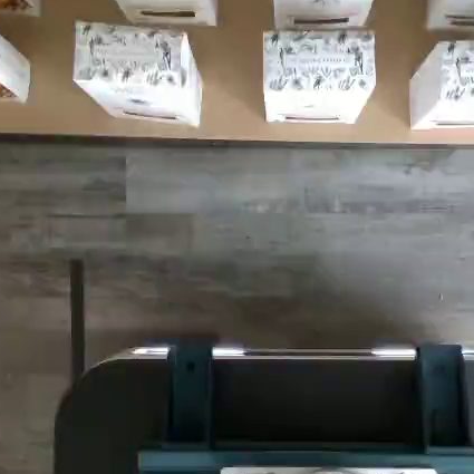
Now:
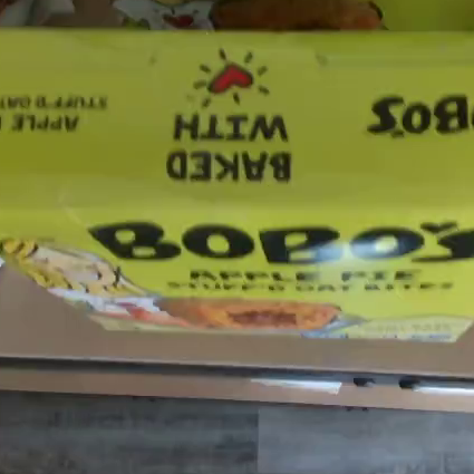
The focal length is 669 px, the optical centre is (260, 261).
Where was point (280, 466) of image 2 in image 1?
[148, 205]
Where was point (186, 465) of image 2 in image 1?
[55, 206]
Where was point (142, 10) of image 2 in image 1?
out of view
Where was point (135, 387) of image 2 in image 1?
out of view
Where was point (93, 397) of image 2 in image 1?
out of view
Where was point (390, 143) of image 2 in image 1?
out of view
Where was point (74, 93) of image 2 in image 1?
out of view
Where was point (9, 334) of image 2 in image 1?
out of view
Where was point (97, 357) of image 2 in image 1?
out of view
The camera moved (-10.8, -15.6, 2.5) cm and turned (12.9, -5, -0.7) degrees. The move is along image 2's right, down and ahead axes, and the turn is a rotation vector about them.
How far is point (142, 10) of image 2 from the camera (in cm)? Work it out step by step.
Same point in image 1: out of view, so can't triangulate
Estimated depth ≈ 26.8 cm
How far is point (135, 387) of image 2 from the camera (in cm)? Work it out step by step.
Same point in image 1: out of view, so can't triangulate
Estimated depth ≈ 95.7 cm
